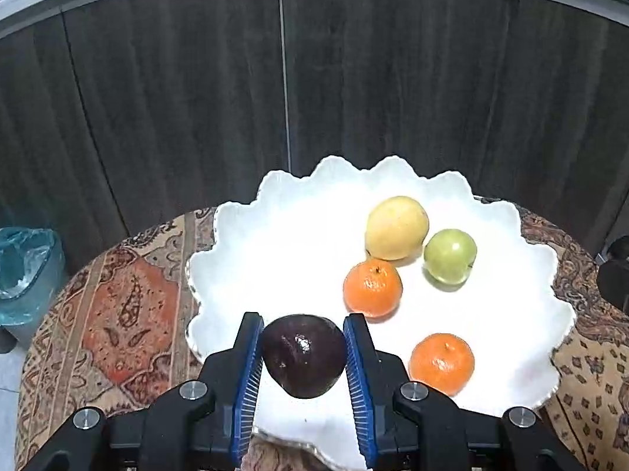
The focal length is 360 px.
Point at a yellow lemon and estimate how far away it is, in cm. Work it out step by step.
Position in the image: (396, 228)
Edge pixels: (366, 221), (426, 236)
Span in pixels = √((426 - 366)² + (236 - 221)²) = 62 px
Physical span ≈ 5.4 cm
Distance = focal length × physical span / span in pixels = 360 × 5.4 / 62 = 31.4 cm
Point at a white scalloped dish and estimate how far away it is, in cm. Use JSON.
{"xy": [308, 209], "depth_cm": 33.9}
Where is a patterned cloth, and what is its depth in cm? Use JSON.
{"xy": [120, 315], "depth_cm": 28.9}
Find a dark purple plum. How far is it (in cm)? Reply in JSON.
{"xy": [305, 354], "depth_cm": 10.0}
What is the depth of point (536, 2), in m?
0.437
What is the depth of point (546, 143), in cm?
51.5
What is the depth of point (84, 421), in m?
0.059
